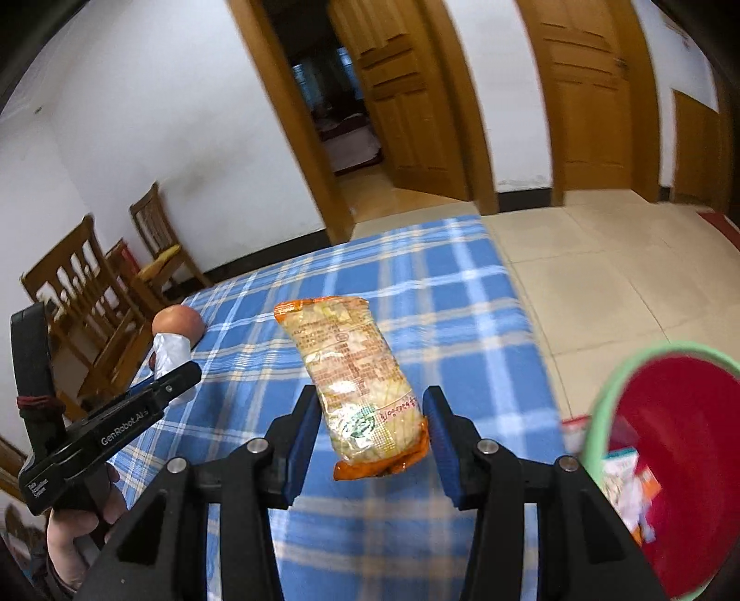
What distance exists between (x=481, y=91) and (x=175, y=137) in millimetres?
1686

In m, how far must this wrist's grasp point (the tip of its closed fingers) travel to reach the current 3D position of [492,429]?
0.083

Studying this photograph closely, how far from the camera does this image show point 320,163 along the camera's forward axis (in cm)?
135.0

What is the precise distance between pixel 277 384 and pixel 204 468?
176mm

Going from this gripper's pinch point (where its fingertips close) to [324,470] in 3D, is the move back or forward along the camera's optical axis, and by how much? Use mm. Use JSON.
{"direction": "forward", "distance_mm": 41}

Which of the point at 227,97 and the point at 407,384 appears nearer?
the point at 407,384

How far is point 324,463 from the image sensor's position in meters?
0.175

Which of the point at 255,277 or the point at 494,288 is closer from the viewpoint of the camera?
the point at 494,288

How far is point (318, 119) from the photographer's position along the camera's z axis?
3.000m

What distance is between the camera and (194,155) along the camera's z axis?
1214mm

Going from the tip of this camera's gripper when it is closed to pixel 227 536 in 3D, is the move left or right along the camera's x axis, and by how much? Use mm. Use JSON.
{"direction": "left", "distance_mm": 31}

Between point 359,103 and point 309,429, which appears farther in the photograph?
point 359,103

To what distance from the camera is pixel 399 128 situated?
161.8cm

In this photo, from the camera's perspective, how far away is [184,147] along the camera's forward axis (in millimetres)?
1167

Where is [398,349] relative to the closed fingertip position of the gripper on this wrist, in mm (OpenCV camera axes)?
(21, -14, 94)

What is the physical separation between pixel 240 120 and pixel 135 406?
1.586 metres

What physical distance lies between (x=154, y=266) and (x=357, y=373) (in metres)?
1.906

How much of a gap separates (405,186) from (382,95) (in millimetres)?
759

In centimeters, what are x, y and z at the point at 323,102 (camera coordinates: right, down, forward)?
(-61.4, -281.1, 281.4)

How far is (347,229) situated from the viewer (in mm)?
1671

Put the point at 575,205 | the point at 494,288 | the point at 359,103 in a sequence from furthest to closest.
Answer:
the point at 359,103 > the point at 575,205 > the point at 494,288

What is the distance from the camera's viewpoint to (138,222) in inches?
56.36

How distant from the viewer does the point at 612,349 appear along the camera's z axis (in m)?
0.660

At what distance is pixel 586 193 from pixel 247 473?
2.082 m

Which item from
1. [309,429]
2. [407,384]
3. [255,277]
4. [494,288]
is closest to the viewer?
[309,429]

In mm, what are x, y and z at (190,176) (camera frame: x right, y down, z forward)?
(-1102, -885, 1309)

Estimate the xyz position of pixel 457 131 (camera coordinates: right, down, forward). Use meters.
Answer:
(0.483, -1.053, 1.272)
